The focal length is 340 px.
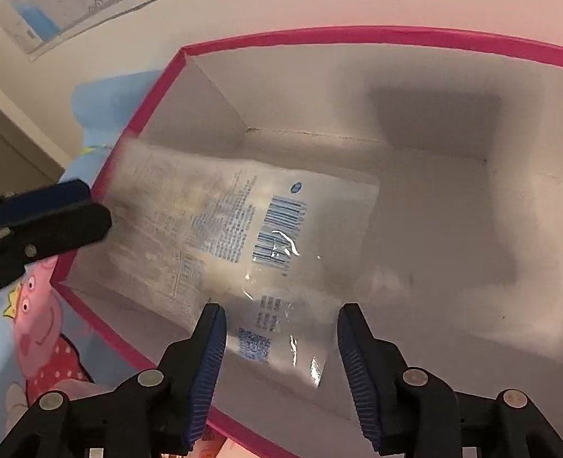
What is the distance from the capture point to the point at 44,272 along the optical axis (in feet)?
1.052

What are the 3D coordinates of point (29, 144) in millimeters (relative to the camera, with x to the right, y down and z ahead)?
(-1016, -337, 1086)

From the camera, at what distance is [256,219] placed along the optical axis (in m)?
0.123

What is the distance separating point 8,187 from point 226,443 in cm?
143.7

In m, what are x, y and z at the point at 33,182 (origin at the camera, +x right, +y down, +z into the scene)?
(-1.026, -0.187, 1.144)

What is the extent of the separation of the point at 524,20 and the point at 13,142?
150.7cm

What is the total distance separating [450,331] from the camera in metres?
0.151

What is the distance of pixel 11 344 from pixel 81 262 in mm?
260

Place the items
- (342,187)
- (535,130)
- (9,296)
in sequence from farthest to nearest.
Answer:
(9,296) > (535,130) > (342,187)

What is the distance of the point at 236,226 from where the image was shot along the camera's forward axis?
127mm

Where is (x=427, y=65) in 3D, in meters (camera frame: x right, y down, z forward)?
(0.070, -0.077, 0.140)

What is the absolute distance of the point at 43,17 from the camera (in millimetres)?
329

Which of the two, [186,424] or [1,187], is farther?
[1,187]

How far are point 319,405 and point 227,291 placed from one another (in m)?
0.083

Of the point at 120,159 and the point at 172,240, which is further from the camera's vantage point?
the point at 120,159

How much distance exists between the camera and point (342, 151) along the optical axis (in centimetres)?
22.9

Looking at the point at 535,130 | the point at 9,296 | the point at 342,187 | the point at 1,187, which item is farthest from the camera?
the point at 1,187

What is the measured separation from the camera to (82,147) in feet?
1.510

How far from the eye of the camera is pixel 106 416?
6.3 centimetres

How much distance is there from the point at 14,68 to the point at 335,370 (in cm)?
95.9

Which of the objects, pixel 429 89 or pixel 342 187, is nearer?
pixel 342 187

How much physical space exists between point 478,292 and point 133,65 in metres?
0.410

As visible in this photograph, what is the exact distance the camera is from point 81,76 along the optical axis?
1.500ft
